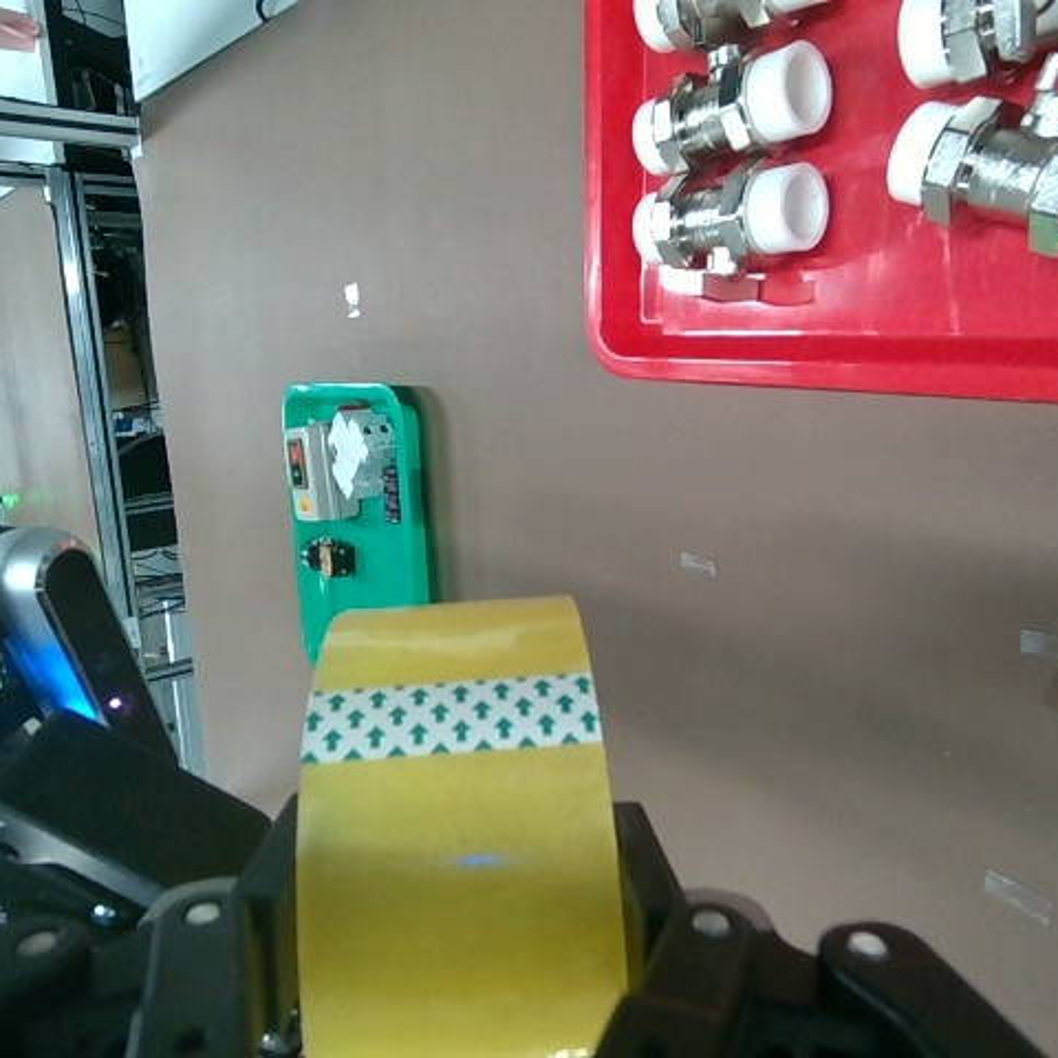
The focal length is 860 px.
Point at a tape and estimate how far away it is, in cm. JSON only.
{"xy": [461, 915], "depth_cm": 12.3}
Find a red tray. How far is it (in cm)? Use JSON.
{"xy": [1019, 325], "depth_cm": 36.9}
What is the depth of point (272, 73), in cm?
90.5
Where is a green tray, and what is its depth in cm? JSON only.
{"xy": [391, 549], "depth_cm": 84.0}
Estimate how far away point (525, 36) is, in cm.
58.9
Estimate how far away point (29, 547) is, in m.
0.306
